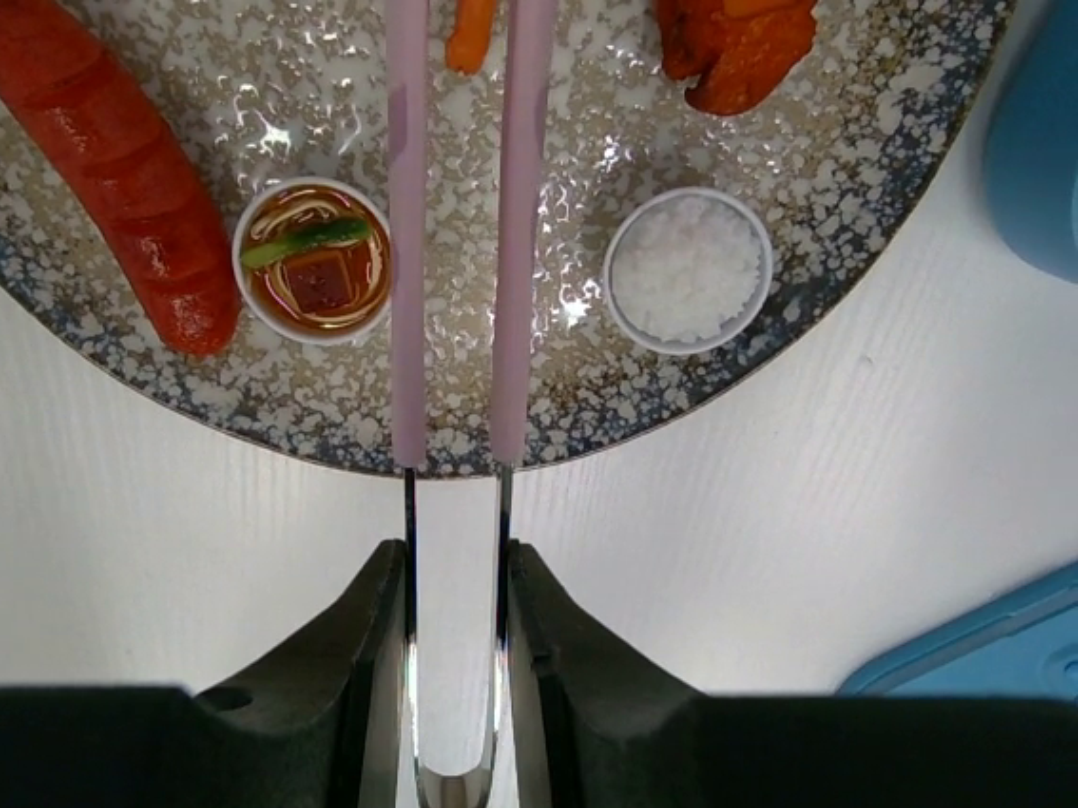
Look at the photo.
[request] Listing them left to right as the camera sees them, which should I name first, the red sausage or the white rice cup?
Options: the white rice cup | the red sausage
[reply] the red sausage
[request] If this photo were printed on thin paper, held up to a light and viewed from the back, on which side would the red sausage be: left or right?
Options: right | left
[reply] right
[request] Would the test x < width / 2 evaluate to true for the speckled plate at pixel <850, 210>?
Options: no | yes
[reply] no
